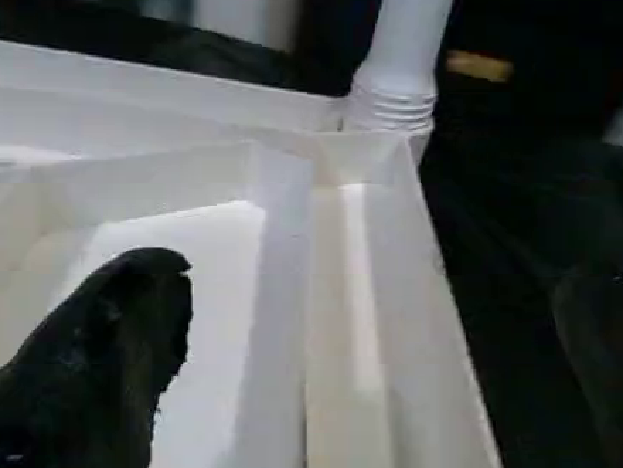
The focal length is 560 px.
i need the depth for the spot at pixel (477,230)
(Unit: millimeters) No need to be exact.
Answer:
328 mm
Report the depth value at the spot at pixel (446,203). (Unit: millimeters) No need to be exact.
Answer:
349 mm
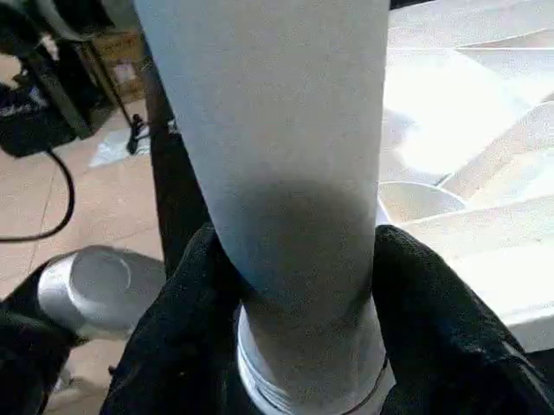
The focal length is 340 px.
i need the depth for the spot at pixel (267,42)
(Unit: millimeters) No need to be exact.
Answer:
51 mm
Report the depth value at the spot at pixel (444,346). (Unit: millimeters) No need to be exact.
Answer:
66 mm
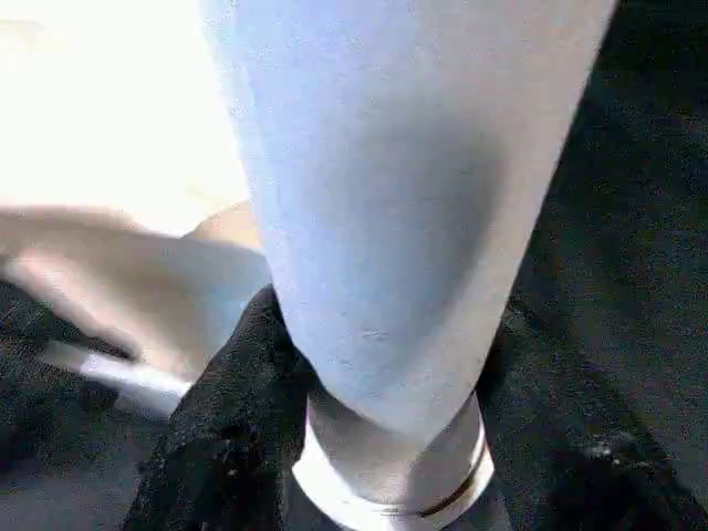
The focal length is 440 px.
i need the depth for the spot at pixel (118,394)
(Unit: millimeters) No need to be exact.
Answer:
166 mm
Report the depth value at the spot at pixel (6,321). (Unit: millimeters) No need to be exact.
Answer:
190 mm
